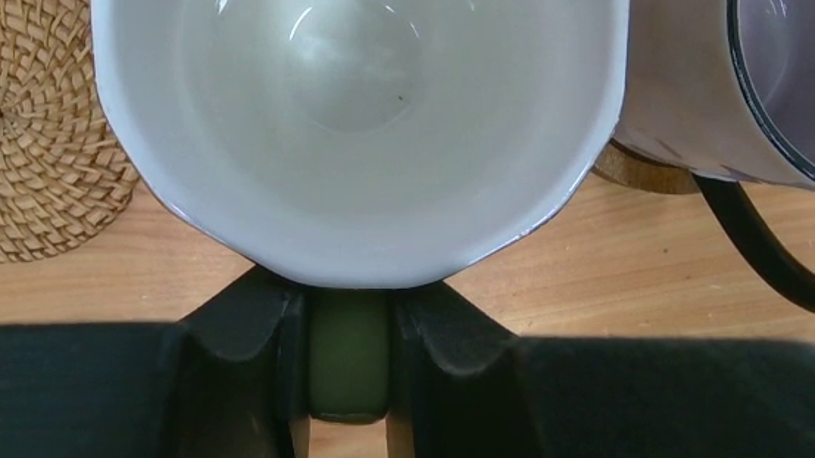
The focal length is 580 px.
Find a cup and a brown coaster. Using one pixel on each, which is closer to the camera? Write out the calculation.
Cup: at (362, 5), depth ~ 11.9 cm
Brown coaster: at (2, 165), depth ~ 19.7 cm
Compare the depths: 11.9 < 19.7
Closer to the camera: cup
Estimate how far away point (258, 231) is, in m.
0.089
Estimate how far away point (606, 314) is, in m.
0.223
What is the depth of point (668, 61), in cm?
14.1
